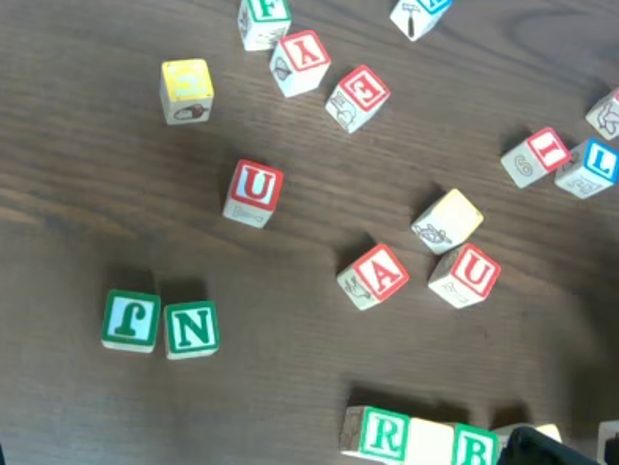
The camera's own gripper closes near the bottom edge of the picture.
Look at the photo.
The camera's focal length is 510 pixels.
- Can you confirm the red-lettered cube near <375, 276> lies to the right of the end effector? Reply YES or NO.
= YES.
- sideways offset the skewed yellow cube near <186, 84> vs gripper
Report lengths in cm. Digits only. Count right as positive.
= -4.0
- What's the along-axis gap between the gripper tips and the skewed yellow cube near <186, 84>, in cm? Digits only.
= 28.9
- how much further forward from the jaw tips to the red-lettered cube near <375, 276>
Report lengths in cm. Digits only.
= 22.6
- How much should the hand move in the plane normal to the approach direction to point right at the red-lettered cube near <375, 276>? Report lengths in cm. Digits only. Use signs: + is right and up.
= (8.3, -7.3)
